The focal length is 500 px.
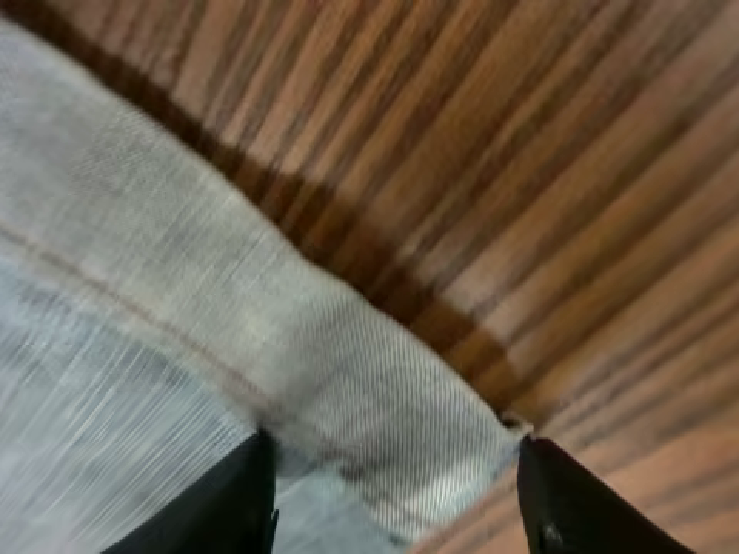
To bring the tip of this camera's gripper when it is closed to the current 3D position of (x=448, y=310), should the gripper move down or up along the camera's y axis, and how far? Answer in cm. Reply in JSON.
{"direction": "up", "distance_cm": 2.9}

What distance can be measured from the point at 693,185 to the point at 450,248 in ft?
0.12

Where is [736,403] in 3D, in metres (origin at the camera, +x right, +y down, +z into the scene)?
(0.068, 0.024, 0.087)

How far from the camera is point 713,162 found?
6.5 cm

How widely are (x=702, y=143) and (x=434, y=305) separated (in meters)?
0.05

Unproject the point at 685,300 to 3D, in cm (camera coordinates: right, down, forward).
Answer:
(5.1, 0.4, 7.7)

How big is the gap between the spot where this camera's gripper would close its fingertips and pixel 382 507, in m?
0.01

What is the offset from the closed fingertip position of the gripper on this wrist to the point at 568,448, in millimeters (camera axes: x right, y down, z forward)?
(33, 0, 4)

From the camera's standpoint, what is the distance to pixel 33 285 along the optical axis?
8.7cm

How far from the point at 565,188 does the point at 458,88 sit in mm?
21

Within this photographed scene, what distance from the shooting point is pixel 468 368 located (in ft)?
0.30

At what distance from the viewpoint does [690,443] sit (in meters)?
0.09

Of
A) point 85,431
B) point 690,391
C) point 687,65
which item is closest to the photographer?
point 687,65

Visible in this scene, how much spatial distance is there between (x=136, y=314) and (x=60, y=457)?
0.05 m

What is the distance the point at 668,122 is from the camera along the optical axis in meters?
0.06

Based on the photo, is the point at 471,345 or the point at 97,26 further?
the point at 471,345

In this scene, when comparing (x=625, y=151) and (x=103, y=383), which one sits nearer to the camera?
(x=625, y=151)

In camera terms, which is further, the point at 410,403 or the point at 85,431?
the point at 85,431

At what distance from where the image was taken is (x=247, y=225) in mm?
76

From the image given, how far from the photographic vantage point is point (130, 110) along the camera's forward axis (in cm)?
6.9

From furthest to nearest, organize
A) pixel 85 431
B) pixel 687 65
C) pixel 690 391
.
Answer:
pixel 85 431
pixel 690 391
pixel 687 65

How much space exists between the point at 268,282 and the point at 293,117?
0.03 m

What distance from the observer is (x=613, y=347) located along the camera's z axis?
0.274 ft

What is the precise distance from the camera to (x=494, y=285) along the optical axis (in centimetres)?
8.0

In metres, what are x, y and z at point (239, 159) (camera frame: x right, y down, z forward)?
(-0.019, -0.017, 0.075)

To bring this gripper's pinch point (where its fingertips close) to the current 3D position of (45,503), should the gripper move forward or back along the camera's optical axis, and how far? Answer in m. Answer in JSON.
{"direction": "forward", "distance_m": 0.032}
